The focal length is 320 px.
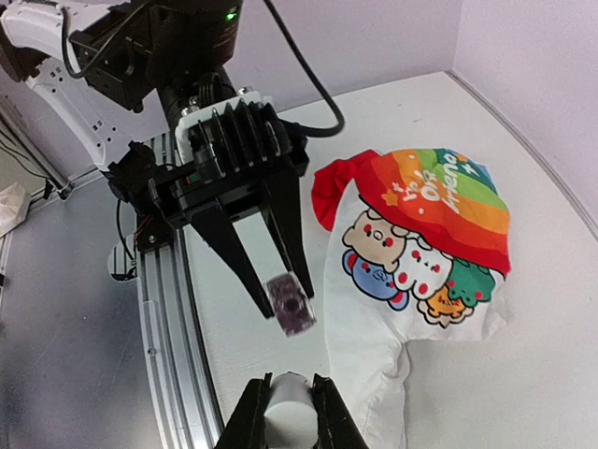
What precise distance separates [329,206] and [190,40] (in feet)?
1.224

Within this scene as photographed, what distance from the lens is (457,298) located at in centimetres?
36.8

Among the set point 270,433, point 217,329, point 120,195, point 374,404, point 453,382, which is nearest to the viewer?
point 270,433

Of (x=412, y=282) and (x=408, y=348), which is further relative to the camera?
(x=408, y=348)

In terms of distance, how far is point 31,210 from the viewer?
66.2 cm

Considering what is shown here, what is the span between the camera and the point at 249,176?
0.600 feet

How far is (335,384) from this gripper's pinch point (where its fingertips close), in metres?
0.321

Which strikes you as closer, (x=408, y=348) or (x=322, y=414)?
(x=322, y=414)

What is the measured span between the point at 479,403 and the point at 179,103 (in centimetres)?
47.5

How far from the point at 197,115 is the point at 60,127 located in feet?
2.198

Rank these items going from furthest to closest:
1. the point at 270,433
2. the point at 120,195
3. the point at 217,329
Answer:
the point at 120,195 → the point at 217,329 → the point at 270,433

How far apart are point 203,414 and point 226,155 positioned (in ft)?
1.310

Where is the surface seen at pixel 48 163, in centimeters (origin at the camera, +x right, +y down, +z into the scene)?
(-56.7, -14.4, 59.1)

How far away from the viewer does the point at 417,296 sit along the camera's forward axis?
1.200 feet

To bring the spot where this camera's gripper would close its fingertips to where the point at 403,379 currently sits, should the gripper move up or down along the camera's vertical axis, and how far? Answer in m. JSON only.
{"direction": "down", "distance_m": 0.134}

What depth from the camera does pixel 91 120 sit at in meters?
0.383

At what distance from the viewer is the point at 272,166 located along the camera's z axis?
0.186 meters

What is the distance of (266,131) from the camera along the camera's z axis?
0.112 meters

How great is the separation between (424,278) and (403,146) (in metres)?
0.318

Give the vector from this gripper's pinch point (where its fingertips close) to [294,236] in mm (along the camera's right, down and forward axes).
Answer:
(-1, -45, 96)

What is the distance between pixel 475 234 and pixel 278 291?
0.359 metres

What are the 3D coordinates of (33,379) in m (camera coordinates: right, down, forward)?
(-0.482, 0.287, 0.416)

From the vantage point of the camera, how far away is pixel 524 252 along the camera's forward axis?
43.5 cm

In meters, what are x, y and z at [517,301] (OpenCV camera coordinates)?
(0.340, 0.115, 0.396)

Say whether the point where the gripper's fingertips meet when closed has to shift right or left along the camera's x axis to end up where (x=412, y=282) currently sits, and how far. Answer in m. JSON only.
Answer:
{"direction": "right", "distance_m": 0.143}

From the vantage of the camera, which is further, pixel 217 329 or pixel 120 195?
pixel 120 195

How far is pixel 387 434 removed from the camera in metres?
0.297
